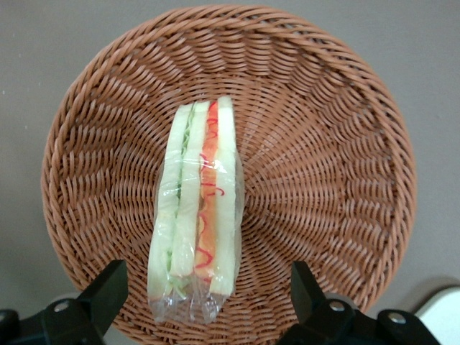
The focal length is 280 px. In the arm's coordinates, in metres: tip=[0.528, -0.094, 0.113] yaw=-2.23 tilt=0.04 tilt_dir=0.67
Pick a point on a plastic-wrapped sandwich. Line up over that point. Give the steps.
Plastic-wrapped sandwich: pixel (198, 216)
Where the gripper would land: (211, 265)
Gap right in the picture: about -0.007 m
Gap up in the picture: about 0.027 m
Picture right, in the arm's axes = (cos(yaw), sin(yaw)) = (cos(-2.23), sin(-2.23)) = (-0.612, -0.790)
Picture up, in the arm's axes = (-sin(yaw), cos(yaw)) = (0.790, -0.612)
Move = gap right * picture right + gap up * picture up = -0.007 * (-0.612, -0.790) + 0.027 * (0.790, -0.612) = (0.026, -0.011) m
New position = tip + move = (0.528, -0.094) + (0.026, -0.011) = (0.554, -0.105) m
Length of the move = sqrt(0.026^2 + (-0.011)^2) = 0.028 m
Already lined up (within 0.02 m)? 0.028 >= 0.02, so no
